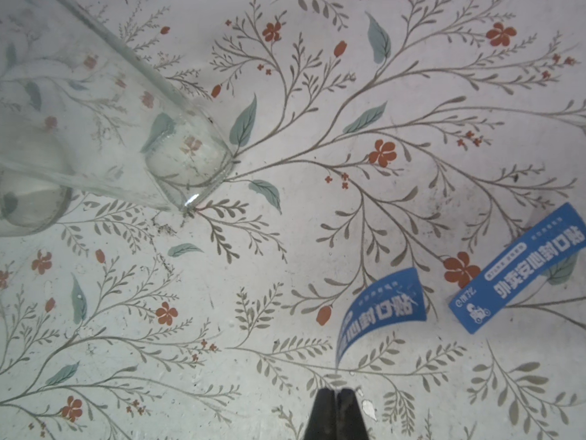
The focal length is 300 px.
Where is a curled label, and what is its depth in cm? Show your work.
Pixel: (383, 301)
Edge pixels: (339, 330), (423, 289)
Span in the image = √((423 − 339)² + (330 − 289)²) = 93 px
Physical span ≈ 5.2 cm
Distance = focal length × physical span / span in the image = 300 × 5.2 / 93 = 16.8 cm
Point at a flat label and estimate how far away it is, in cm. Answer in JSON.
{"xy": [520, 267], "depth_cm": 15.8}
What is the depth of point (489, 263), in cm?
16.0
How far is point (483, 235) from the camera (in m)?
0.16
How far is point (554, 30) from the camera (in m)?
0.17
